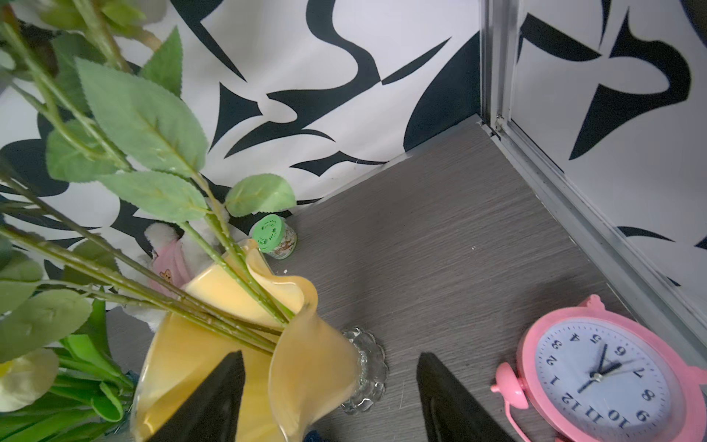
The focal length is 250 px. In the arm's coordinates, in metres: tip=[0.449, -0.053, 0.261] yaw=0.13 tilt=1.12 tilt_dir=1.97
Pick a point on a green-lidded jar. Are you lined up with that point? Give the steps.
Green-lidded jar: pixel (273, 237)
Where the gripper would land, going straight down: (445, 388)
Offset right in the picture ≈ -0.235 m
Offset up in the picture ≈ 0.210 m
Picture right, in the arm's axes = (cos(yaw), sin(yaw)) = (cos(0.13), sin(0.13)) = (0.992, 0.130)
Picture up, in the arm's axes = (-sin(yaw), cos(yaw)) = (-0.130, 0.992)
Move = offset right × picture right + offset up × picture up = -0.235 × (0.992, 0.130) + 0.210 × (-0.130, 0.992) = (-0.260, 0.178) m
New position = tip + move = (0.449, -0.053) + (-0.260, 0.178) = (0.189, 0.125) m
Length of the move = √((-0.260)² + 0.178²) = 0.315 m
Lined up (within 0.02 m)? 0.315 ≥ 0.02, so no
